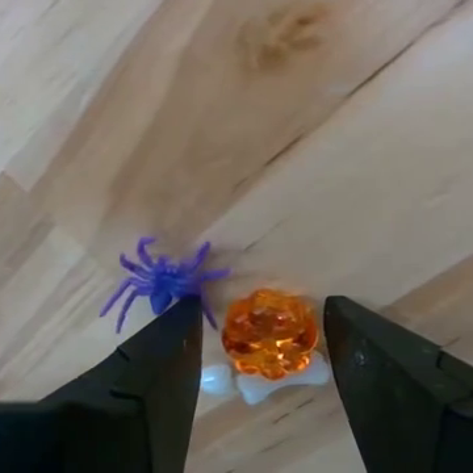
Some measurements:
Relative to my gripper, is the purple spider seen at (157, 281) on the left or the right?
Answer:
left
How much further along its pointing direction must the tool tip go to reach the level of the purple spider seen at (157, 281)?
Answer:
~0.6 cm
How much up-down offset separates the white bone seen at (256, 382) from the TCP's approach line in the tool frame?
Answer:
2.3 cm down
Robot, how far are your fingertips from the orange pumpkin trinket seen at (268, 333)?
Answer:
~0.5 cm
What's the vertical misalignment between the gripper heading and the purple spider seen at (157, 281), seen in the wrist cam?
Answer:
0.6 cm up
What's the depth to the white bone seen at (256, 382)?
Answer:
~11.9 cm
